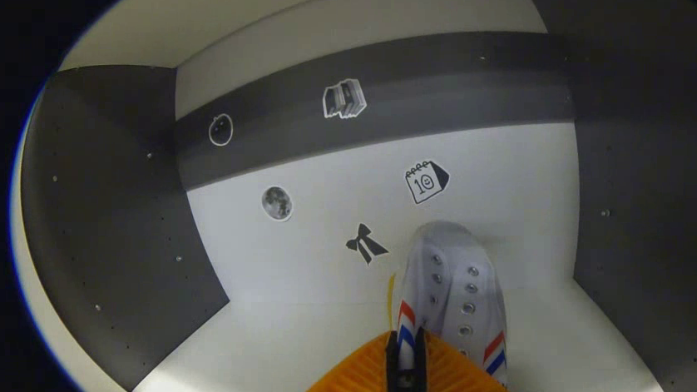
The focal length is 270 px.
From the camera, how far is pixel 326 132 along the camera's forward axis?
0.274 meters

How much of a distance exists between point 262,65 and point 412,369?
14.09 inches

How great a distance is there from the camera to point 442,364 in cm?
9.0

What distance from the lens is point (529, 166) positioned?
218mm

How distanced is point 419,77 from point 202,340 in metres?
0.442

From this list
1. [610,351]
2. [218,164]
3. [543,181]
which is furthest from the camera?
[218,164]

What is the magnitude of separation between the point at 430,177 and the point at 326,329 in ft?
0.739

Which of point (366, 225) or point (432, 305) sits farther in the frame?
point (366, 225)

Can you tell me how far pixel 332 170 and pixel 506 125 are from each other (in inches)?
7.30

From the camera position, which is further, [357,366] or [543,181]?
[543,181]

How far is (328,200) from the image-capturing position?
0.288 m

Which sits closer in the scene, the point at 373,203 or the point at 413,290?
the point at 413,290

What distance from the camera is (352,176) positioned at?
27.5cm

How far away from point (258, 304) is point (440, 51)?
0.439m

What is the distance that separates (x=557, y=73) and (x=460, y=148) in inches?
5.95

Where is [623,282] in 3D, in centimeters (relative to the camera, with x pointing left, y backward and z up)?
(-22.2, -11.6, -7.6)

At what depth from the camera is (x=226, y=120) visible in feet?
1.009

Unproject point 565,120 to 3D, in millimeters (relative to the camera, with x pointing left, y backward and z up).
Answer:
(-213, -194, 98)

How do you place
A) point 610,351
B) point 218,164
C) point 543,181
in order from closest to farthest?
point 610,351, point 543,181, point 218,164

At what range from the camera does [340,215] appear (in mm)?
287

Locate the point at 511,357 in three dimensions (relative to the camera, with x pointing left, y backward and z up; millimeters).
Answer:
(-129, -151, -154)

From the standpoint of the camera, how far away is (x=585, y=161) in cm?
18.0

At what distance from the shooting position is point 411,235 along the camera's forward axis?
26.9 centimetres
